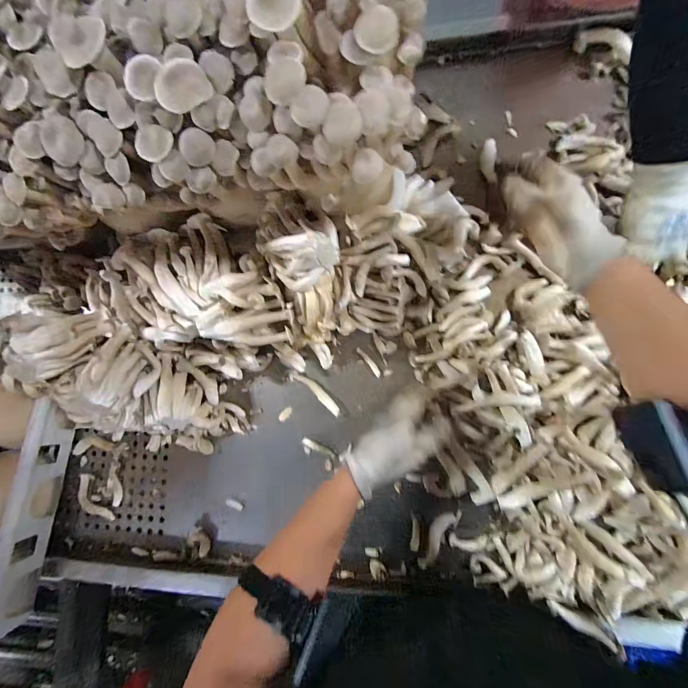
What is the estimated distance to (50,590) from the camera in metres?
1.39

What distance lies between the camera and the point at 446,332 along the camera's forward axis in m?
0.49

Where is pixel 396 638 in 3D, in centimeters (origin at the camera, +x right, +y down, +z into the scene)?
(7.4, 41.3, 46.4)

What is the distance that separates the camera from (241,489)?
21.34 inches

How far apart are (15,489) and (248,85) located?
653 mm

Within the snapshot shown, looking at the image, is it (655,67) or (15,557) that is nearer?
(655,67)

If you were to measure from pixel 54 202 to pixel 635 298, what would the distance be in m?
0.57

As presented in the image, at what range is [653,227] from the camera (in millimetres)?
405

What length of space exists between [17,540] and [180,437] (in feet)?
0.95

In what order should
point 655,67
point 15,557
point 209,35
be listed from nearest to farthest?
point 209,35
point 655,67
point 15,557

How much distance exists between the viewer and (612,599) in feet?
1.41

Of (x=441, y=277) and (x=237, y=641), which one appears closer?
(x=237, y=641)

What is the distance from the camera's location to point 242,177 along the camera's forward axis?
32.1cm

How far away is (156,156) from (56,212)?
0.16 metres

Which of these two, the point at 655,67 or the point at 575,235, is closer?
the point at 575,235

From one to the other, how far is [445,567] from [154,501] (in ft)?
1.60

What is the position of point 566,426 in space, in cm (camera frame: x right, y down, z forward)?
(29.5, 11.0, 43.9)

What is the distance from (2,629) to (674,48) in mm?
1142

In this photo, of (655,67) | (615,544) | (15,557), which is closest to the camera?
(655,67)

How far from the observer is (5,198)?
32.0 centimetres

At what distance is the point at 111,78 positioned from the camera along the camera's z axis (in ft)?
0.92

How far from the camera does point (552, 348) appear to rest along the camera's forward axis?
18.63 inches

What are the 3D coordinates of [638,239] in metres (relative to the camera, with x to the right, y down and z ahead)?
(0.370, -0.131, 0.414)
